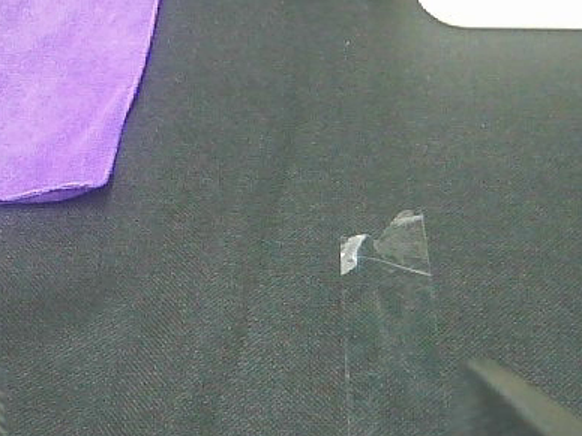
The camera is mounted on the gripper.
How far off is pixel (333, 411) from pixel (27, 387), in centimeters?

In the real scene, pixel (27, 387) and pixel (333, 411) are separated by 14.0 centimeters, point to point.

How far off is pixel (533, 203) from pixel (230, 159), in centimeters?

In the real scene, pixel (230, 159) and pixel (533, 203) are separated by 16.0 centimeters, point to point.

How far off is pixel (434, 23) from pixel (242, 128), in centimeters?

In the real scene, pixel (242, 128) and pixel (434, 23) are separated by 14.3 centimeters, point to point.

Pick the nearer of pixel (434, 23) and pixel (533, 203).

Of pixel (533, 203) and pixel (434, 23), the one nearer the lens is pixel (533, 203).

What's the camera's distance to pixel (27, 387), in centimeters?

The distance between the camera and pixel (27, 387) comes out to 33.8 centimeters.

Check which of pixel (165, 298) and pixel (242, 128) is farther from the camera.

Of pixel (165, 298) and pixel (242, 128), the more remote from the camera is pixel (242, 128).

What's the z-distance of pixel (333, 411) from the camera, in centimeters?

Along the camera's viewing axis, pixel (333, 411) is 33.6 centimeters out.

